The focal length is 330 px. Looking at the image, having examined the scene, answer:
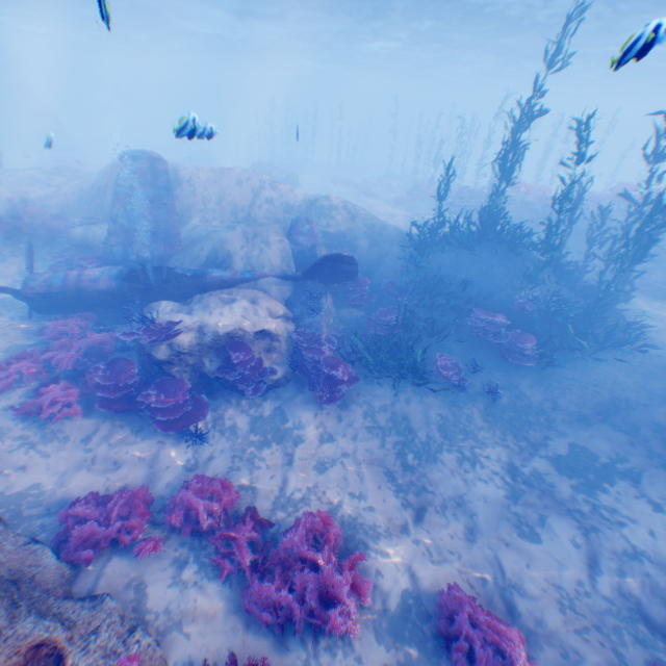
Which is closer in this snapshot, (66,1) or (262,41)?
(66,1)

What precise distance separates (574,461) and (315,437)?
622 centimetres

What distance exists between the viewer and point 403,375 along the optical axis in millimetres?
10352

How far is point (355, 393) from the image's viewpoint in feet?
32.6

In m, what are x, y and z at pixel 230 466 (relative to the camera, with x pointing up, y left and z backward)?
(-3.24, 2.48, -8.06)

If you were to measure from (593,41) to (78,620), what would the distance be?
1671 inches

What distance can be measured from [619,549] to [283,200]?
52.0 ft

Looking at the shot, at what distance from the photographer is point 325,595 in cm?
536

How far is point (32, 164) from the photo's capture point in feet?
104

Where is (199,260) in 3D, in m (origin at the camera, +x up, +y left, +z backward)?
(2.57, 4.76, -11.85)

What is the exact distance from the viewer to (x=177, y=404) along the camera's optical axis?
8359mm

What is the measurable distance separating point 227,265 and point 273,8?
89.6 ft

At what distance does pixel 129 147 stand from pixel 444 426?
206 ft

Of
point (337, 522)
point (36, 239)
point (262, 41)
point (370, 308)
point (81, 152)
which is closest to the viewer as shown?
point (337, 522)

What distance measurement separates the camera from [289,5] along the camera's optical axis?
24.9m

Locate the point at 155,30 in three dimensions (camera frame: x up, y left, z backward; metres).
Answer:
(33.62, 19.73, -37.03)

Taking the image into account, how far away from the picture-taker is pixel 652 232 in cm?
1091

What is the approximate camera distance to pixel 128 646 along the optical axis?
430cm

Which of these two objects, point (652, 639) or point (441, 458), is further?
point (441, 458)

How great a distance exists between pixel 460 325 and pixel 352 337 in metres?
3.71

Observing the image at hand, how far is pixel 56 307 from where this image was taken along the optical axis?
10.7 metres

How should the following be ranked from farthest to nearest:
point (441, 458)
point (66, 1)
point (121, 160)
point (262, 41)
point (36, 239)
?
point (262, 41)
point (66, 1)
point (36, 239)
point (121, 160)
point (441, 458)

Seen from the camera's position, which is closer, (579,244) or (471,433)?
(471,433)
